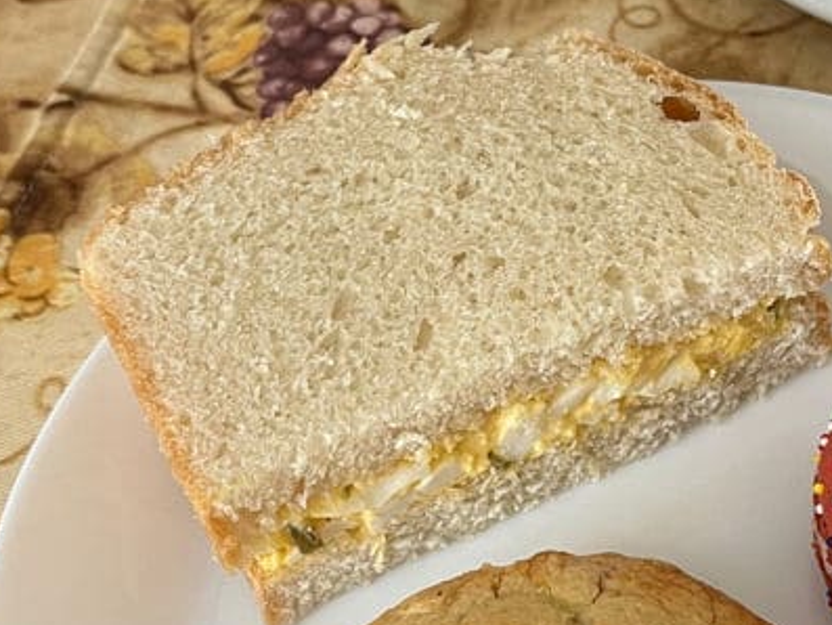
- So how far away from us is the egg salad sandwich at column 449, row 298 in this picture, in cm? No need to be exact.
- It's about 38 cm away.
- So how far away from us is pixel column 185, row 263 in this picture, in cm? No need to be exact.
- It's about 39 cm away.
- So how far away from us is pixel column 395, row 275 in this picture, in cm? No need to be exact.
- It's about 38 cm away.
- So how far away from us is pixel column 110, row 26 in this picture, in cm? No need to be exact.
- It's about 46 cm away.
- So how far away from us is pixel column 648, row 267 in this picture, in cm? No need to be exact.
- It's about 38 cm away.
